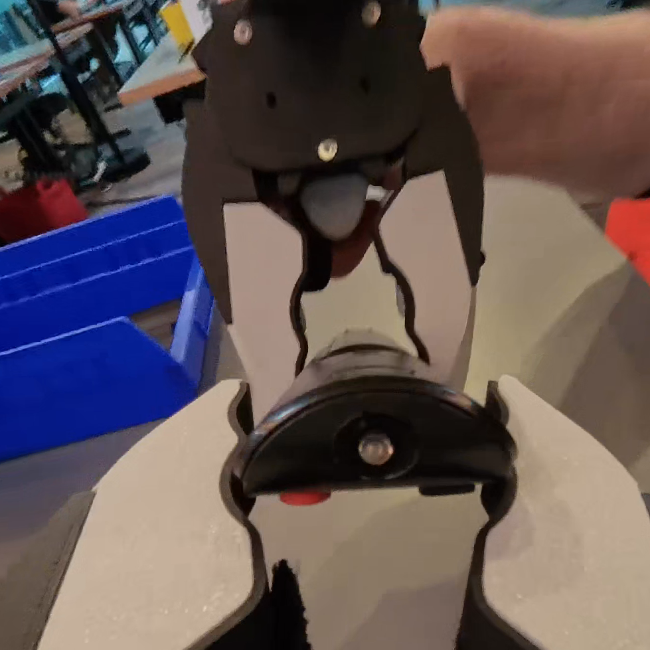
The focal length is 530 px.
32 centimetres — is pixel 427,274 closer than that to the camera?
Yes.
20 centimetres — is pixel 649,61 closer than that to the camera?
No.
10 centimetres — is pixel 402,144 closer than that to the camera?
No.
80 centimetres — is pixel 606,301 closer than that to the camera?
Yes.
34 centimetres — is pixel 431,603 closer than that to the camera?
Yes.
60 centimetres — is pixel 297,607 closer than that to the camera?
Yes.
